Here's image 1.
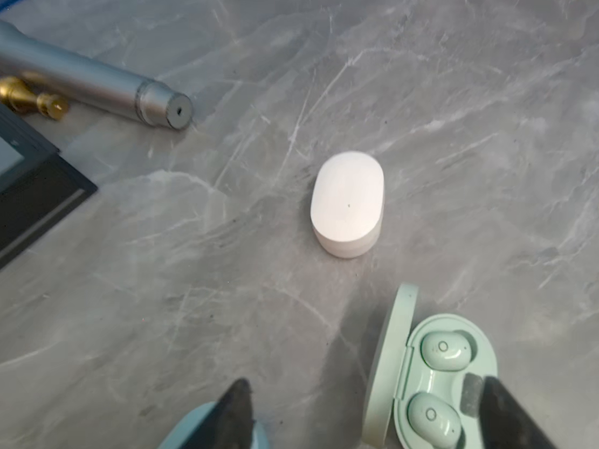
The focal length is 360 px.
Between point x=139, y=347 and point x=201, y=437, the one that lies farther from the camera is point x=139, y=347.
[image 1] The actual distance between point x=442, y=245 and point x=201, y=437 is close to 161 millimeters.
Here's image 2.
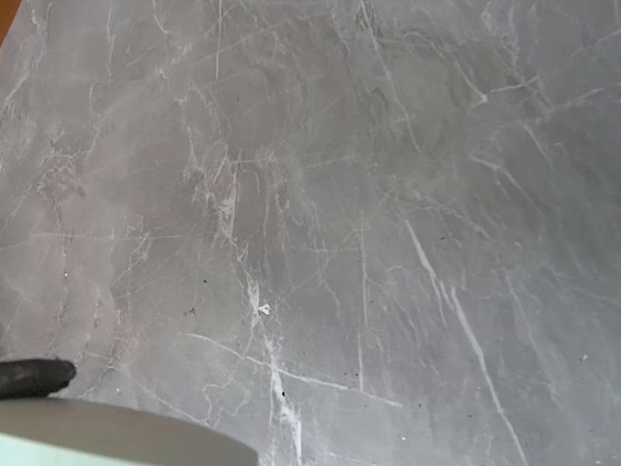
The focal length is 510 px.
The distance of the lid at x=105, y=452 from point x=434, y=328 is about 224 millimeters.
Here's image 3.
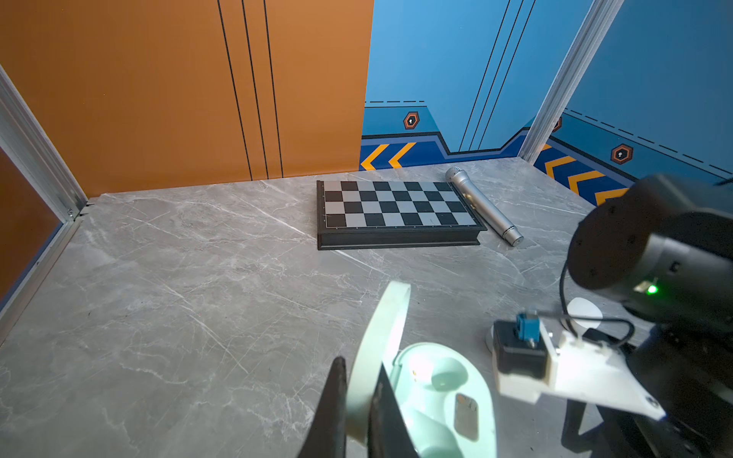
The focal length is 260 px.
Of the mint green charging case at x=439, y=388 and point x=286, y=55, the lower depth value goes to the mint green charging case at x=439, y=388.
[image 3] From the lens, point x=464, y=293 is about 418 millimeters away.
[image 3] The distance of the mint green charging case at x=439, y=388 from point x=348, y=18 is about 584 millimeters.
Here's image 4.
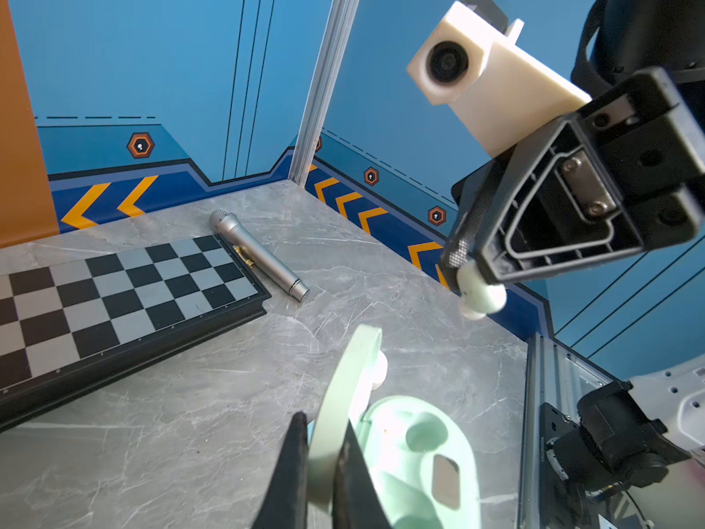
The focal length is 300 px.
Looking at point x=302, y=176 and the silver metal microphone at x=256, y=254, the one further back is point x=302, y=176.
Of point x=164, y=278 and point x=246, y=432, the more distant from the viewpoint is point x=164, y=278.
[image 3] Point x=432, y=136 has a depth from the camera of 720 millimeters.
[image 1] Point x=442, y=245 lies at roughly 202 millimeters from the camera.
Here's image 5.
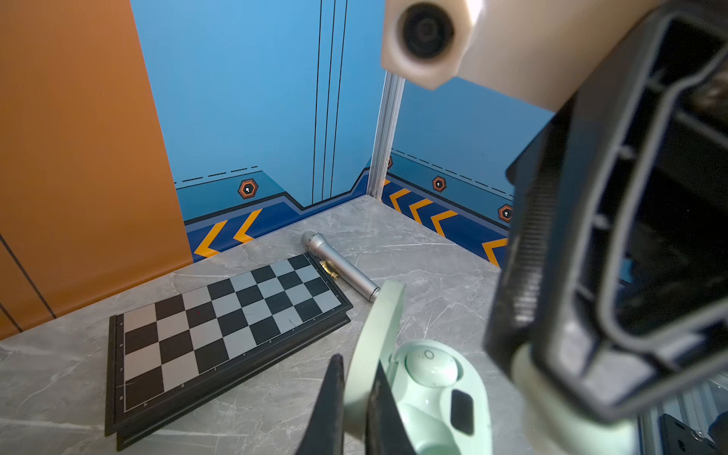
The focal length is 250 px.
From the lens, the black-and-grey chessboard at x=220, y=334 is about 364 millimeters away.
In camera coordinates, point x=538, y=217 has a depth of 76 millimeters.
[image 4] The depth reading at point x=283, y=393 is 378 millimeters.
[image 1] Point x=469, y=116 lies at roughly 245 millimeters from the camera.
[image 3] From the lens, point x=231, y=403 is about 282 millimeters away.
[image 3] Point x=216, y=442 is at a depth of 258 millimeters.
